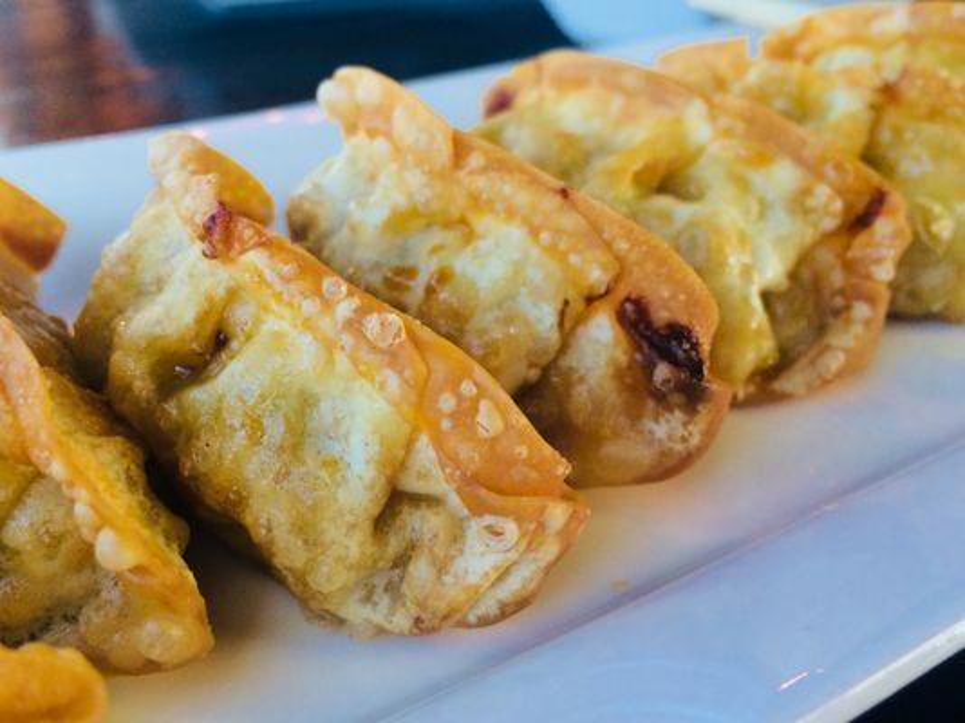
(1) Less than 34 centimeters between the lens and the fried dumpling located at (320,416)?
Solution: Yes.
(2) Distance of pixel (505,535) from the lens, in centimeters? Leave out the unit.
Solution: 20.4
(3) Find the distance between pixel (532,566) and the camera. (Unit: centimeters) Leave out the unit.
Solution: 21.0
